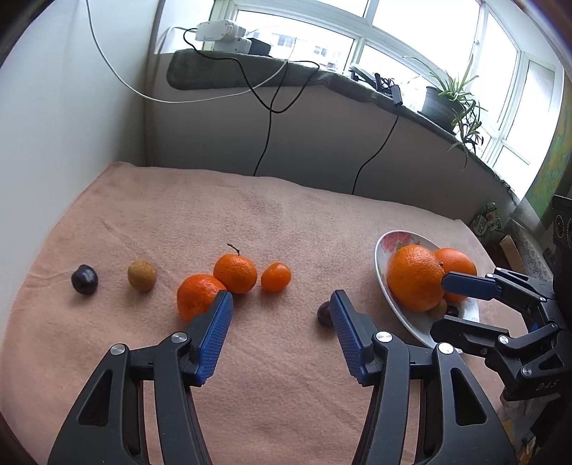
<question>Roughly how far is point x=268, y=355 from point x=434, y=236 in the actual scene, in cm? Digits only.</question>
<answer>38.0</answer>
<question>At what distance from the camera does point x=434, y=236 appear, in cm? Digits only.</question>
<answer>35.3</answer>
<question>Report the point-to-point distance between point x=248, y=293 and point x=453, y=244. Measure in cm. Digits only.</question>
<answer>41.8</answer>
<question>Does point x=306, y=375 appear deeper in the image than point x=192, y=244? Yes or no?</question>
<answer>no</answer>
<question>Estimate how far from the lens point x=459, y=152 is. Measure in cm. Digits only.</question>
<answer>46.6</answer>
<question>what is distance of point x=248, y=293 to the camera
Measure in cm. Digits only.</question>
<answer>19.1</answer>
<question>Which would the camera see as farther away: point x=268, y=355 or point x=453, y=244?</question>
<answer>point x=453, y=244</answer>
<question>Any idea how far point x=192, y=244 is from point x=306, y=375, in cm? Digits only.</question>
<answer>16.2</answer>
